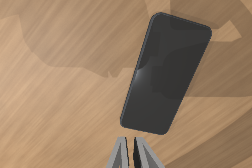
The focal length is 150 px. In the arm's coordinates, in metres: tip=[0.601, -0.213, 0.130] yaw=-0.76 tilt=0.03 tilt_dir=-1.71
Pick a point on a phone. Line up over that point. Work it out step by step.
Phone: at (164, 72)
Spot straight below the gripper: (120, 88)
Gap right in the image ≈ 0.051 m
Gap up in the image ≈ 0.023 m
Image right, in the arm's axes = (cos(yaw), sin(yaw)) = (cos(-0.76), sin(-0.76)) = (0.725, -0.689)
Image up, in the arm's axes = (-sin(yaw), cos(yaw)) = (0.689, 0.725)
Move = gap right × image right + gap up × image up = 0.051 × (0.725, -0.689) + 0.023 × (0.689, 0.725) = (0.053, -0.018) m
Goal = tip + move = (0.601, -0.213) + (0.053, -0.018) = (0.654, -0.231) m
Distance to move = √(0.053² + (-0.018)²) = 0.056 m
Lined up before the move (within 0.02 m)? 0.056 ≥ 0.02, so no
